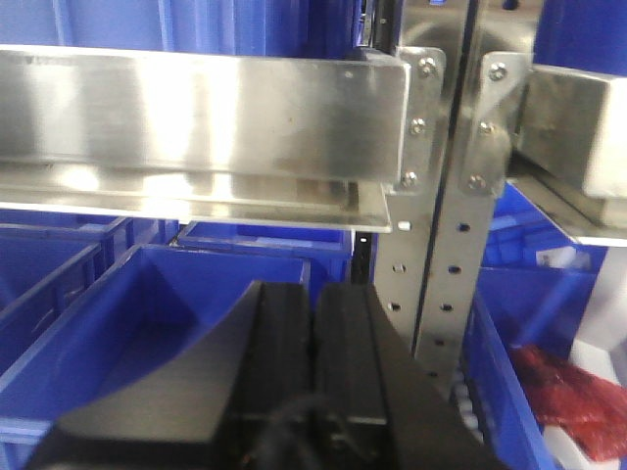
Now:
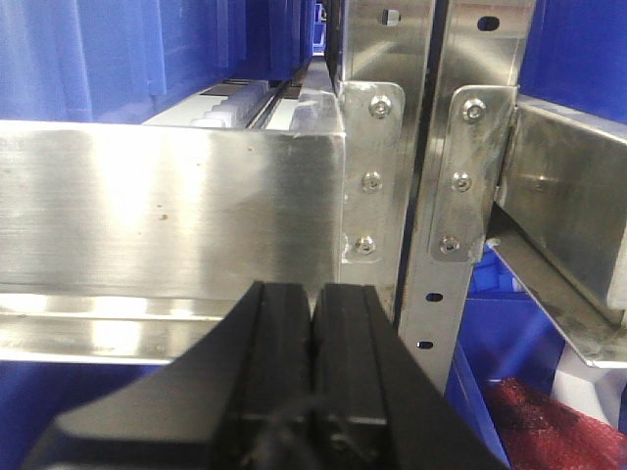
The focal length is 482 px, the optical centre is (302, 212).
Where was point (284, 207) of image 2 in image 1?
[363, 121]
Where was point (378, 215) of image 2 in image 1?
[421, 153]
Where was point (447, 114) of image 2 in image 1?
[477, 75]
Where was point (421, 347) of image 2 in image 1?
[451, 271]
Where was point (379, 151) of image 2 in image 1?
[424, 101]
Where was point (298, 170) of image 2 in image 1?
[374, 95]
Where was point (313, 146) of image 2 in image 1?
[386, 78]
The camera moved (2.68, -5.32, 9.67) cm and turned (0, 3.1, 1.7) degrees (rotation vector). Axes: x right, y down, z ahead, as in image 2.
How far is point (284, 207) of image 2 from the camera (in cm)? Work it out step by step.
Same point in image 1: (363, 121)
Lens distortion: small
Without the rotation = (363, 121) rotated by (0, -3.1, -1.7) degrees = (334, 120)
Shift in y = 120 - 207 = -87 px
Pixels from centre = 120 - 212 = -92 px
Depth = (focal length * move down - pixels from centre * move ahead) / shift = (482 * (-5.32) - (-92) * 9.67) / (-87) = (-2564.24 - (-889.64)) / (-87) = -1674.6 / (-87) = 19.2 cm
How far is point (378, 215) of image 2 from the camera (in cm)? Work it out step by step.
Same point in image 1: (421, 153)
Lens distortion: small
Without the rotation = (421, 153) rotated by (0, -3.1, -1.7) degrees = (392, 151)
Shift in y = 151 - 215 = -64 px
Pixels from centre = 151 - 212 = -61 px
Depth = (focal length * move down - pixels from centre * move ahead) / shift = (482 * (-5.32) - (-61) * 9.67) / (-64) = (-2564.24 - (-589.87)) / (-64) = -1974.37 / (-64) = 30.8 cm
